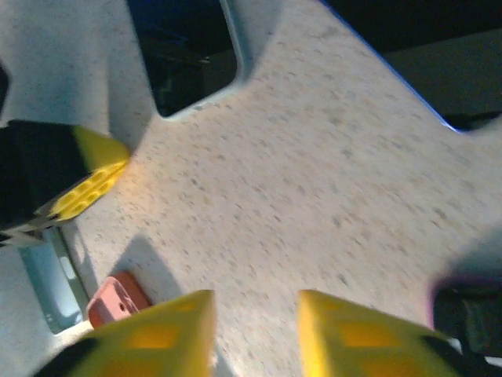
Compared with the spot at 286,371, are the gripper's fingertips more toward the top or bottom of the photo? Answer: The gripper's fingertips are nearer the top of the photo than the spot at 286,371.
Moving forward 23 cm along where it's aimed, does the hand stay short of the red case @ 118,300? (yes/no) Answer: No.
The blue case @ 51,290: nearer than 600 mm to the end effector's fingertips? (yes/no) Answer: Yes.
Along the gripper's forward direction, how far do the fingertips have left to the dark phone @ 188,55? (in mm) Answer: Close to 138 mm.
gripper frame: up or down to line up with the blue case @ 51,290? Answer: To aim directly at the blue case @ 51,290, the end effector must shift, in its own frame, down.
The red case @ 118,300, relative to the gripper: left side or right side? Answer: That's left.
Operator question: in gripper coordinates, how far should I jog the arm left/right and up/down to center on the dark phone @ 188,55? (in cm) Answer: It's 4 cm to the left and 6 cm up.
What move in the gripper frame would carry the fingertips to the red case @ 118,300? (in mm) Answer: Using the gripper's own axes, the move from the fingertips to the red case @ 118,300 is 117 mm to the left, 128 mm down and 125 mm forward.
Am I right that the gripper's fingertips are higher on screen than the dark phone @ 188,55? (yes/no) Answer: No.
